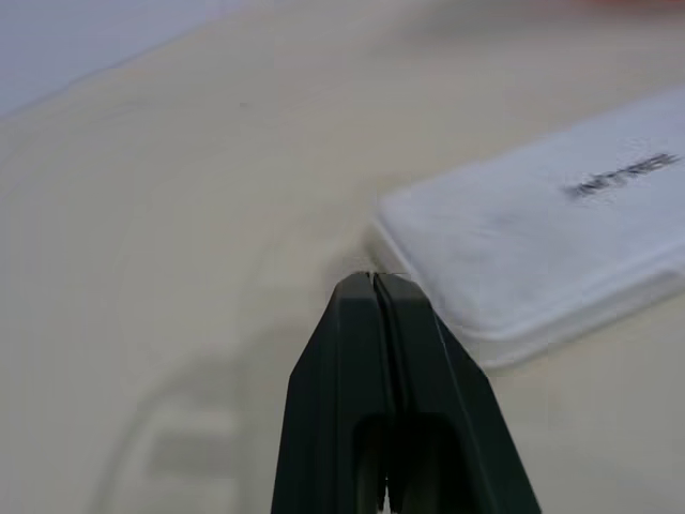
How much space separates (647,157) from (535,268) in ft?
0.243

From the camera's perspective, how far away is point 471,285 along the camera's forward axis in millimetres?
138

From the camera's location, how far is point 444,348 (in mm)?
67

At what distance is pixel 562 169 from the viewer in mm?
166

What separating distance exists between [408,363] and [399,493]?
0.020 meters

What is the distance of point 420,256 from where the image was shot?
0.151m

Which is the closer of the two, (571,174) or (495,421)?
(495,421)

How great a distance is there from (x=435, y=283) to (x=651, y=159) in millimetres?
103

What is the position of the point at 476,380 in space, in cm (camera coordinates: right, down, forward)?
(2.1, 1.9, 6.5)

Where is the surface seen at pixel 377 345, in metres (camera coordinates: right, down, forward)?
(0.005, 0.014, 0.066)

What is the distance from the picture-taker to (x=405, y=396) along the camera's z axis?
6.1cm

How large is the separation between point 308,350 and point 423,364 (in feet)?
0.065

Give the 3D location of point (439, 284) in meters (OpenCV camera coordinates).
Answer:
(0.032, 0.009, 0.142)

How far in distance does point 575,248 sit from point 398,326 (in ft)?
0.333

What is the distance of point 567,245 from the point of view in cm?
14.2

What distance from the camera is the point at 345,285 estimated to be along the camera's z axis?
8.2cm

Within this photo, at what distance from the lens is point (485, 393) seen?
63mm

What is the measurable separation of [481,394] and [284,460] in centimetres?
3.0

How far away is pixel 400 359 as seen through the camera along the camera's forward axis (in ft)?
0.211
